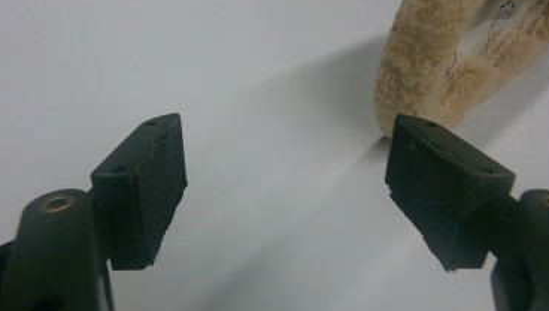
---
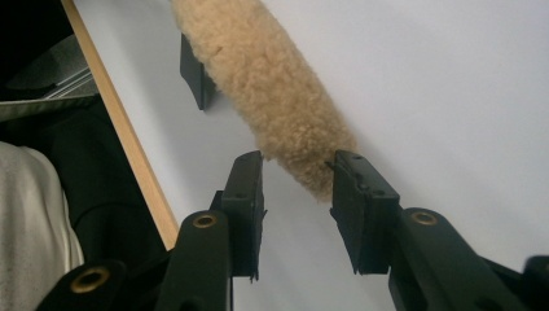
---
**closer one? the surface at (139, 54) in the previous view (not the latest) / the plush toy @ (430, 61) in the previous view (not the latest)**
the plush toy @ (430, 61) in the previous view (not the latest)

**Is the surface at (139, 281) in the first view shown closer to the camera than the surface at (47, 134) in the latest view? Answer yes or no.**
yes

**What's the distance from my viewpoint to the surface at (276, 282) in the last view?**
7.0 in

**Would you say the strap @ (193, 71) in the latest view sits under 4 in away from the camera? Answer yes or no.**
no

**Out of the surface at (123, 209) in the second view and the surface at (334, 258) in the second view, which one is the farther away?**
the surface at (123, 209) in the second view

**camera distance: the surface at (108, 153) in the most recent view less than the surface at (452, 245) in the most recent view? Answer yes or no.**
no

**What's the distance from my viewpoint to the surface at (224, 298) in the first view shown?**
5.4 in

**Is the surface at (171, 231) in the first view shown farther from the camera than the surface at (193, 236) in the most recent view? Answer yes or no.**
yes

